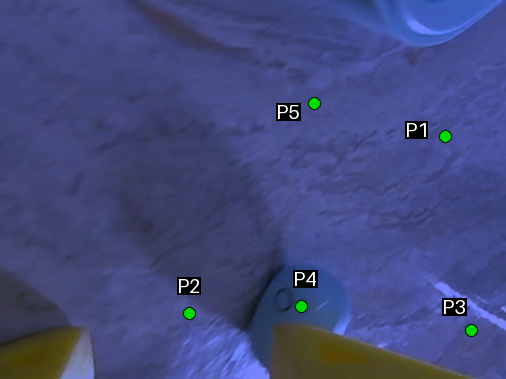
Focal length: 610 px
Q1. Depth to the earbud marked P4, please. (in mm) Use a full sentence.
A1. By my estimate, the earbud marked P4 is 113 mm from the camera.

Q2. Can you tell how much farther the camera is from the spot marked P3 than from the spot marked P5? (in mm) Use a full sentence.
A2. Subtracting the depth of the spot marked P5 from that of the spot marked P3 gives 101 mm.

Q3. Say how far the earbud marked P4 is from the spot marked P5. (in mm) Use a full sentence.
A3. The distance separating the earbud marked P4 and the spot marked P5 is roughly 37 mm.

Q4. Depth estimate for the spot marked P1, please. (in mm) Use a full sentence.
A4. Looking through the camera, the spot marked P1 is about 142 mm away.

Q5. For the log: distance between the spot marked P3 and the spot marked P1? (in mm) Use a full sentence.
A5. The straight-line distance between the spot marked P3 and the spot marked P1 is 89 mm.

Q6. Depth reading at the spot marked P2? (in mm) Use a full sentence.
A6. The depth at the spot marked P2 is 107 mm.

